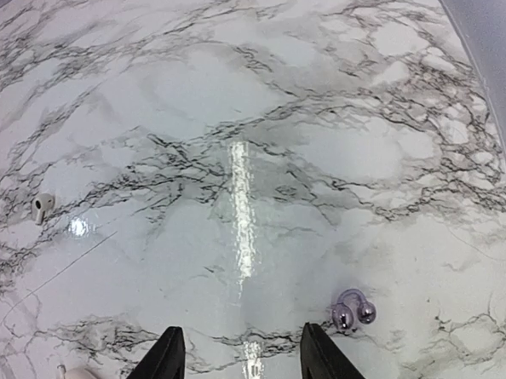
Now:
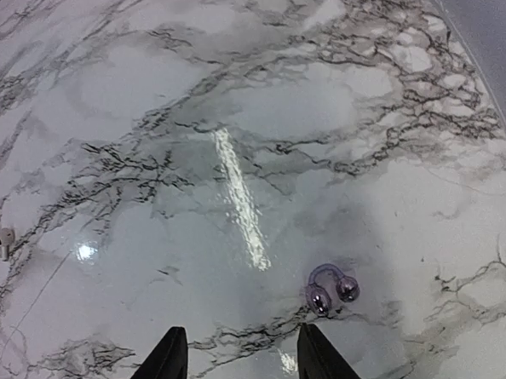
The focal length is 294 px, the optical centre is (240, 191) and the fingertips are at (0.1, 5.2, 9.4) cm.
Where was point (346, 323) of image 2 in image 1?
[358, 341]
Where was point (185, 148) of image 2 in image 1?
[252, 164]
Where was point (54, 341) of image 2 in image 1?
[73, 312]
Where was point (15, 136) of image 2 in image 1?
[74, 107]
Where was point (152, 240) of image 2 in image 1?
[205, 239]
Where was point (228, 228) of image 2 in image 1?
[278, 243]
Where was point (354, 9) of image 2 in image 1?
[416, 76]
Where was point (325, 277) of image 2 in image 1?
[350, 300]
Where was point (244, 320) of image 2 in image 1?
[274, 325]
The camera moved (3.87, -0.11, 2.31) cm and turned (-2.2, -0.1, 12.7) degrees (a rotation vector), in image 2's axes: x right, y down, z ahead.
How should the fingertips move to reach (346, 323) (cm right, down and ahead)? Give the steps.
Match in image 1: (358, 341)
Lens distortion: too large to triangulate
Estimated depth ≈ 15.2 cm
Right of the camera ≈ 6.1 cm
Down from the camera ≈ 7.7 cm
Offset = (right, down, depth) - fingertips = (6.1, 7.7, 15.2) - (0.1, 5.2, 9.4) = (6.0, 2.5, 5.8) cm
Between the fingers? no
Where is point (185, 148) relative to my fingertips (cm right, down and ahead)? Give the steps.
Match in image 1: (252, 164)
Lens distortion: small
Without the rotation = (252, 164) rotated by (2.2, 0.1, -12.7) degrees = (245, 151)
Parallax in x = 245 - 185 = 60 px
Pixels from centre = 245 - 240 = 5 px
Depth = (focal length · move right - pixels from centre · move ahead) / parallax = (294 · 3.87 - 5 · 2.31) / 60 = (1137.78 - 11.55) / 60 = 1126.23 / 60 = 18.8 cm
Right of the camera = (x - centre x) · depth / focal length = (185 - 240) · 18.8 / 294 = -3.5 cm
Down from the camera = (y - centre y) · depth / focal length = (148 - 191) · 18.8 / 294 = -2.7 cm
Offset = (right, down, depth) - fingertips = (-3.5, -2.7, 18.8) - (0.1, 5.2, 9.4) = (-3.6, -7.9, 9.4) cm
Between the fingers? no
